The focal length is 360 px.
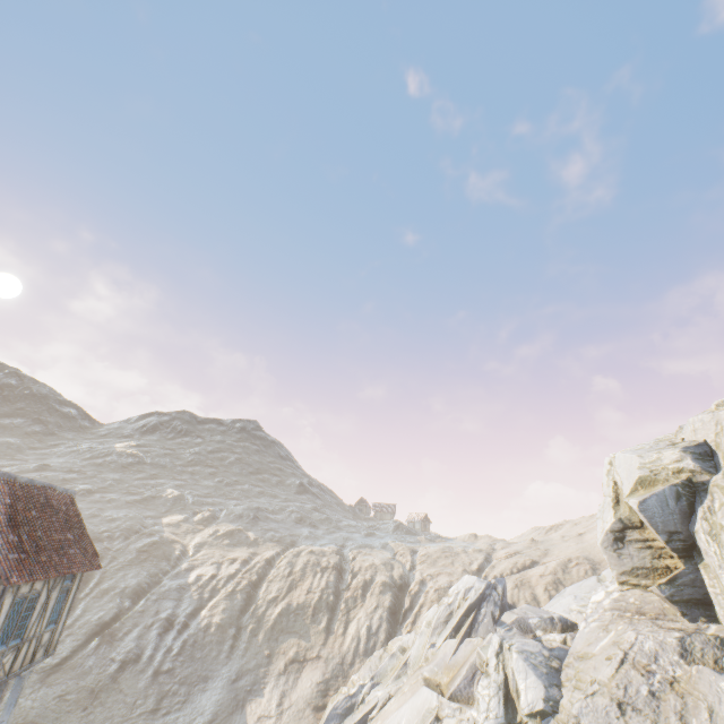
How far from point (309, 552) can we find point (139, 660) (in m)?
23.0

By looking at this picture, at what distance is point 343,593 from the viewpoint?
4231 centimetres

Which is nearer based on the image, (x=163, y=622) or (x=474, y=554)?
(x=163, y=622)

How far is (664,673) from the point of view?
54.0ft

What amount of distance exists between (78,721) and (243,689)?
1069 cm

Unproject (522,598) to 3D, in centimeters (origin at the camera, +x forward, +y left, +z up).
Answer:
(3581, -1584, -2345)

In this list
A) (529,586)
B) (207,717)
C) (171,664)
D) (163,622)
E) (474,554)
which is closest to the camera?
(207,717)

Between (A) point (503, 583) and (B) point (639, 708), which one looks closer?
(B) point (639, 708)

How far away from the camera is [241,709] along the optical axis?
26750 millimetres

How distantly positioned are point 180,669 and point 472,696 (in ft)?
75.9

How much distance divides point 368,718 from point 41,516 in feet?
82.0

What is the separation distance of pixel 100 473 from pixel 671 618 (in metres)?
83.7

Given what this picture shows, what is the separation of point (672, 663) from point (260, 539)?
51051 mm

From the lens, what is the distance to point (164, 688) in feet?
90.1

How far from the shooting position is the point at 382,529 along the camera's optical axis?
254 feet

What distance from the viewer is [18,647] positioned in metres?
11.9

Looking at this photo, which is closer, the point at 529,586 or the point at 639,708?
the point at 639,708

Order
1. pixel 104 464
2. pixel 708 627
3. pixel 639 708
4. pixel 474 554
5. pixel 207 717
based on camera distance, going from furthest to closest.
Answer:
pixel 104 464, pixel 474 554, pixel 207 717, pixel 708 627, pixel 639 708

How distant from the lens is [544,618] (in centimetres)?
2402

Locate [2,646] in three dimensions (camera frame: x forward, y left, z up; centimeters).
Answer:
(1108, 1099, -871)

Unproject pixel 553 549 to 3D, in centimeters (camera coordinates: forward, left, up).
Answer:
(5047, -2673, -2610)

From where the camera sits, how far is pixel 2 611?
423 inches

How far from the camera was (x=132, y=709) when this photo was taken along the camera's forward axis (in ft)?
83.6
